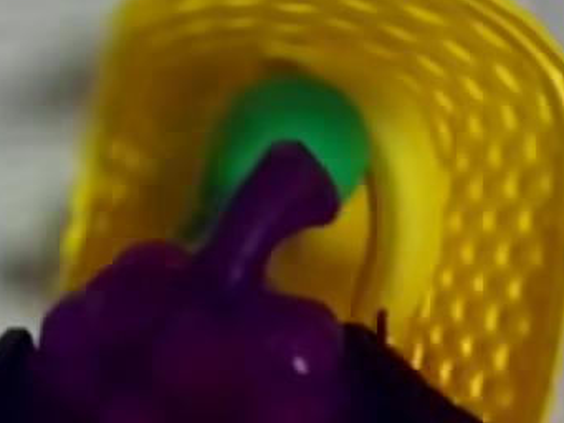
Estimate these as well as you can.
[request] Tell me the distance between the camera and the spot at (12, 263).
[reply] That's 0.279 m.
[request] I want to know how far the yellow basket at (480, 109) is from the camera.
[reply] Approximately 0.269 m.
